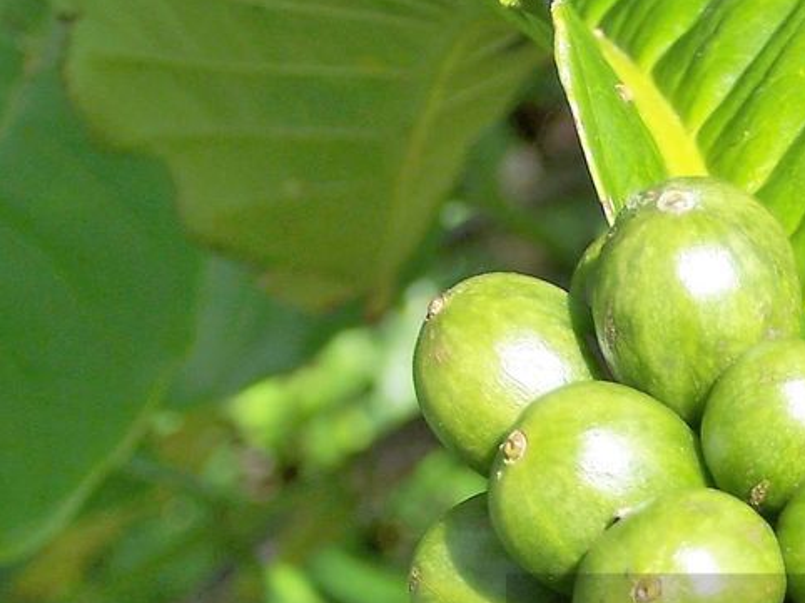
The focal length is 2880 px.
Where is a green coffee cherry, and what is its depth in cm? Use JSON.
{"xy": [690, 288], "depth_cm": 23.7}
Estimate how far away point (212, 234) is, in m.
0.374
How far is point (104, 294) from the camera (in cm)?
37.2
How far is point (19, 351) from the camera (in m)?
0.364
